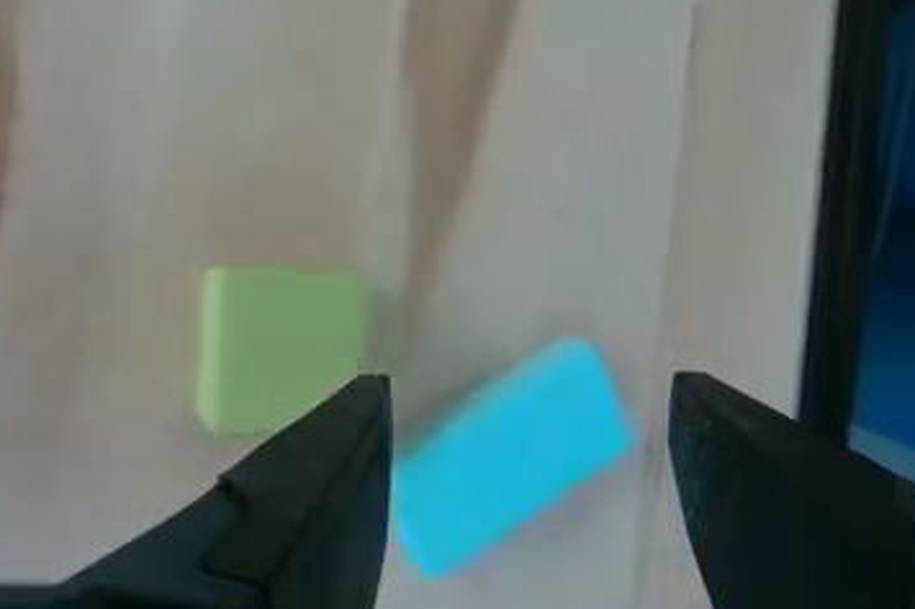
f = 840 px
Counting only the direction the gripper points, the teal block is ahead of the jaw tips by 70 mm.
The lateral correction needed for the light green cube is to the left.
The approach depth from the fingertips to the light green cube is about 73 mm.
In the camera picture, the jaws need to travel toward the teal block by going down.
